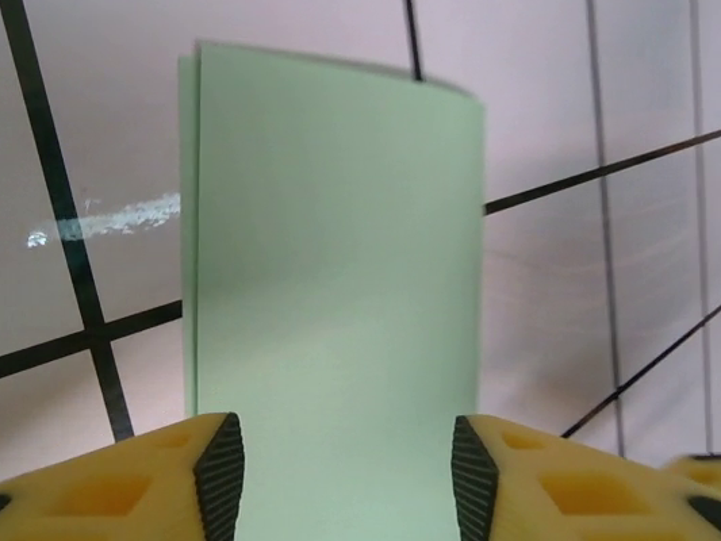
**Question:** How much does the wrist need to advance for the fingertips to be even with the paper near (336, 256)?
**Answer:** 0.056 m

**Question:** How do I reposition the tool tip sideways and up or down so it's aimed at the paper near (336, 256)?
**Answer:** 0.003 m to the left / 0.007 m up

